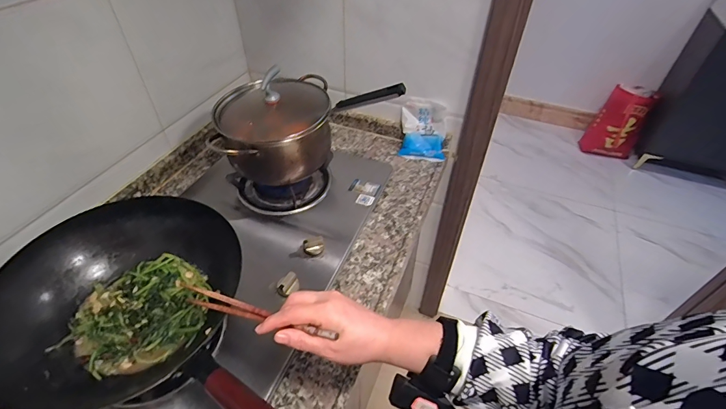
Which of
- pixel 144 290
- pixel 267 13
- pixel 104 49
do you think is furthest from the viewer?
pixel 267 13

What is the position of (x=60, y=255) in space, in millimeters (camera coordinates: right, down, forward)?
(-449, 76, 555)

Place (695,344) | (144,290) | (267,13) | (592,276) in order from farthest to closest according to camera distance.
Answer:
(592,276) → (267,13) → (144,290) → (695,344)

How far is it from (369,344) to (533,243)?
6.141 feet

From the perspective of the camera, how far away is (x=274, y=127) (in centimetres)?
81.5

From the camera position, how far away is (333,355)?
15.45 inches

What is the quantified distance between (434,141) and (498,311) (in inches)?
41.39

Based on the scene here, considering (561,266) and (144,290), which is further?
(561,266)

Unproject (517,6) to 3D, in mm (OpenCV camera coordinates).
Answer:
(297, -381, 718)

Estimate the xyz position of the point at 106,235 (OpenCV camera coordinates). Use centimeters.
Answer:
(-40.1, 4.8, 58.4)

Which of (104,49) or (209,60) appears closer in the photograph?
(104,49)

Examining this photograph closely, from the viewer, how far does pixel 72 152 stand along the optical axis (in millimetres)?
720

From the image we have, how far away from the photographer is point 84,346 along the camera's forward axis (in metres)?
0.517

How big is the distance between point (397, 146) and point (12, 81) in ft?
2.592

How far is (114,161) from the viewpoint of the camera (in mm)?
781

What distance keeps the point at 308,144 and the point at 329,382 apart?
1.503 ft

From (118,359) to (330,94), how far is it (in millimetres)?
797

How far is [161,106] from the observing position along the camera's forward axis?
85.9 cm

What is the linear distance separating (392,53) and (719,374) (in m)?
0.873

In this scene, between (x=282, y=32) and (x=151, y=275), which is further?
(x=282, y=32)

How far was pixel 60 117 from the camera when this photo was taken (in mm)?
691

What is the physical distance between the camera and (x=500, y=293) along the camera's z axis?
5.757 ft

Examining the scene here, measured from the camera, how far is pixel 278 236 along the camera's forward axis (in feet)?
3.511
